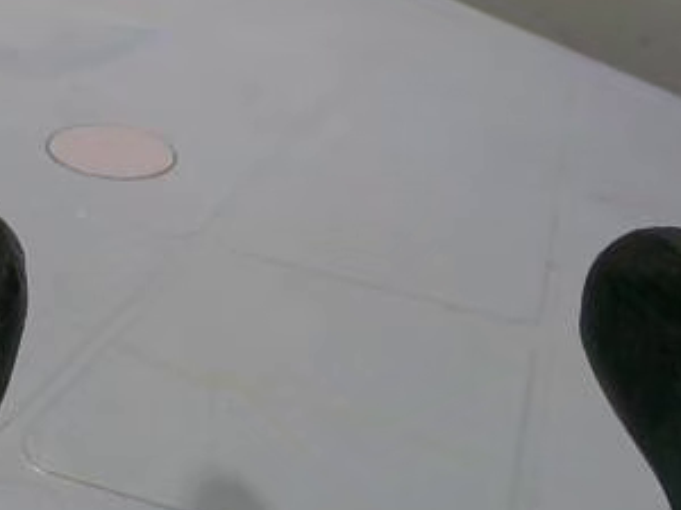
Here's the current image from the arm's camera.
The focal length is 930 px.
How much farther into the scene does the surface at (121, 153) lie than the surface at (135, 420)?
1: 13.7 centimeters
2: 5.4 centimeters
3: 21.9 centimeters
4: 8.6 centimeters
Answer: 1
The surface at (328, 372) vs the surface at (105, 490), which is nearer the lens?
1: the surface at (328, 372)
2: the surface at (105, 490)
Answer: 2
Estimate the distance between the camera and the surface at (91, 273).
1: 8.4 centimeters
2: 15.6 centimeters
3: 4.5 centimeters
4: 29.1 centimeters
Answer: 4
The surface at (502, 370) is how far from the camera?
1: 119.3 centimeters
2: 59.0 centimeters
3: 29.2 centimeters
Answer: 3
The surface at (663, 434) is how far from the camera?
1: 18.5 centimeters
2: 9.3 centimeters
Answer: 2
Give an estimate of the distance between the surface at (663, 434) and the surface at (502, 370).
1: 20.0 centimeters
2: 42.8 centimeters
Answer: 1
